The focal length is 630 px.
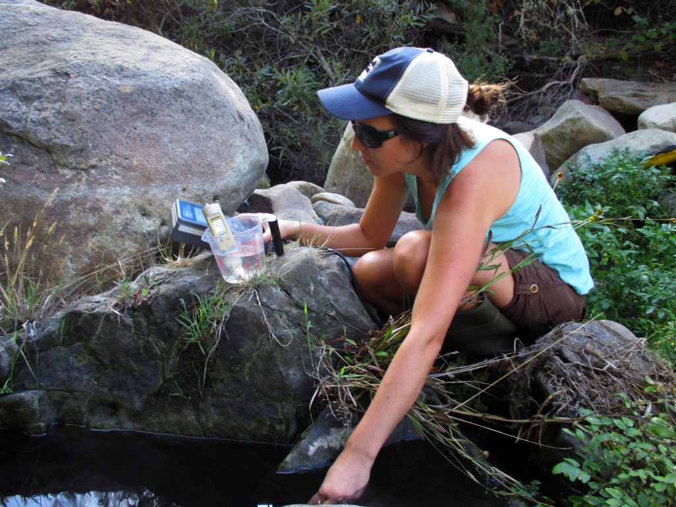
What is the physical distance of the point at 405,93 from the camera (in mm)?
2117

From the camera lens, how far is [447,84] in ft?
7.03

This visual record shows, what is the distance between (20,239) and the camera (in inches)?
133

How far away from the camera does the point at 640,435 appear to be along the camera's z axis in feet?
6.91

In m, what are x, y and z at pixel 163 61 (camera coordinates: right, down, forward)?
(-1.07, -1.18, 3.87)

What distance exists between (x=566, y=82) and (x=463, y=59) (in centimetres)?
140

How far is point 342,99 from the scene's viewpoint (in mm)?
2219

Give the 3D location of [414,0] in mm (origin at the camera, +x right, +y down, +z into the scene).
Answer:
(847, -2814, 7004)

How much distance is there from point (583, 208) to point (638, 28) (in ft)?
14.8

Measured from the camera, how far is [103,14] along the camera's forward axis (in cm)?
664

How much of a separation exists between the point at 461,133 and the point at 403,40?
505 centimetres

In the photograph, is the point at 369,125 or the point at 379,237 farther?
the point at 379,237

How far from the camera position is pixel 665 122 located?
18.7ft

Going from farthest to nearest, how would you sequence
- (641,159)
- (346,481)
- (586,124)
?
1. (586,124)
2. (641,159)
3. (346,481)

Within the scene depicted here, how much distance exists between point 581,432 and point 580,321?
2.64 feet

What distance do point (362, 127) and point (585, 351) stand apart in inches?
50.2

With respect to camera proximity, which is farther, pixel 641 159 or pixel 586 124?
pixel 586 124

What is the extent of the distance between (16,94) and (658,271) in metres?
3.66

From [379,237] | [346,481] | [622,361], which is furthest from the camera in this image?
[379,237]

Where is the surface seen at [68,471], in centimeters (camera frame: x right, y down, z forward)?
(-109, 88, 254)

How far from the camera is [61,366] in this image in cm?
281

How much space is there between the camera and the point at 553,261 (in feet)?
8.98
